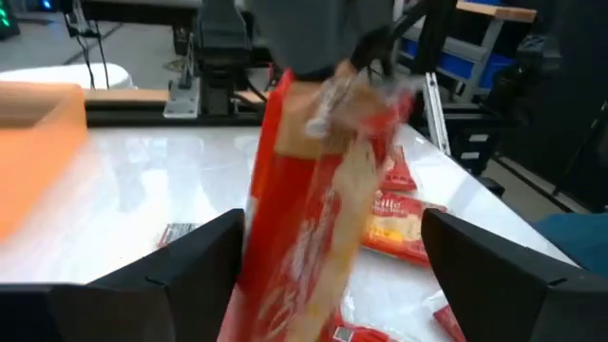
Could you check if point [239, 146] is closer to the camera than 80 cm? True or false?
True.
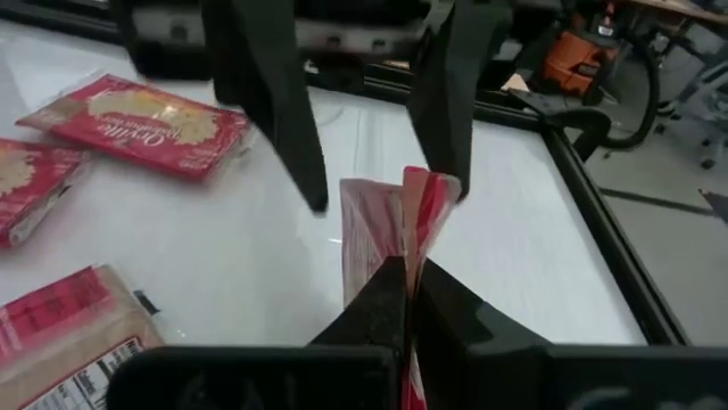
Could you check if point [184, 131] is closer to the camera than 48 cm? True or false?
True.
